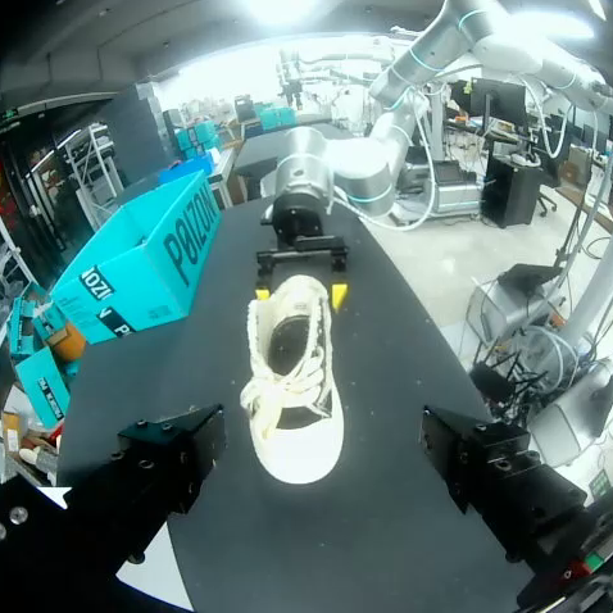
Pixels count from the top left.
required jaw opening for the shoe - 83 mm
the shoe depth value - 234 mm
